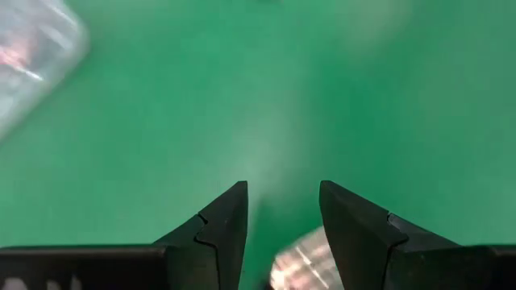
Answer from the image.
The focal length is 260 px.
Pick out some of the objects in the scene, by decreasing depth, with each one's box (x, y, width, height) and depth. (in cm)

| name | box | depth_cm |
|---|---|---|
| clear plastic container | [0, 0, 87, 138] | 15.2 |
| shiny plastic package | [269, 226, 75, 64] | 12.5 |

